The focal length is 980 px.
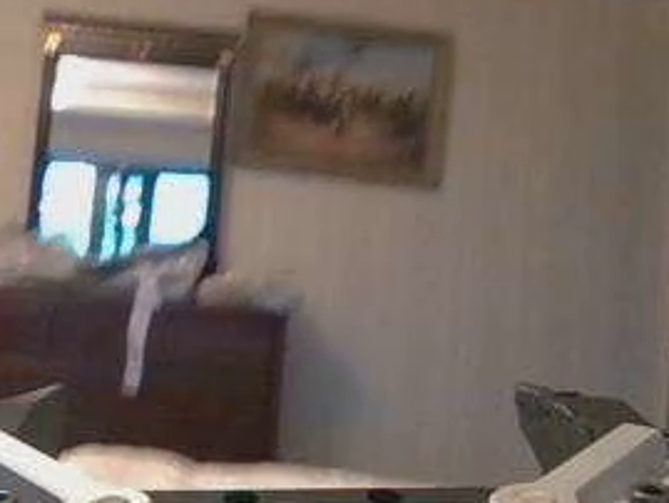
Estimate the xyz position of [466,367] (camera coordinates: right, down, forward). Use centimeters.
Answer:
(49.6, 43.9, 387.2)

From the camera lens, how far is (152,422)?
3174mm

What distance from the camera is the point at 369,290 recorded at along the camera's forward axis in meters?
3.810

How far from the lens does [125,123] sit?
3.616m

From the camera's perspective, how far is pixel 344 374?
3.781m

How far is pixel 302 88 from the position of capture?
3777mm

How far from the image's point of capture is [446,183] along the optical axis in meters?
3.879

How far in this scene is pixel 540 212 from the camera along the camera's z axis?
3949mm

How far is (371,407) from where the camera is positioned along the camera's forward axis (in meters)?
3.796

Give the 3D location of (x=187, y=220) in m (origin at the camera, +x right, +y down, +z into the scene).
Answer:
(-0.555, -0.118, 3.656)

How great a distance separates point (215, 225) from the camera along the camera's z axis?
3687 mm

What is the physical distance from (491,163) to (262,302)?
1194mm

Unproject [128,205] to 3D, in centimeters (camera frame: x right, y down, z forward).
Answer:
(-77.4, -17.2, 361.5)

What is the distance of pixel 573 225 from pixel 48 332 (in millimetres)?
2076
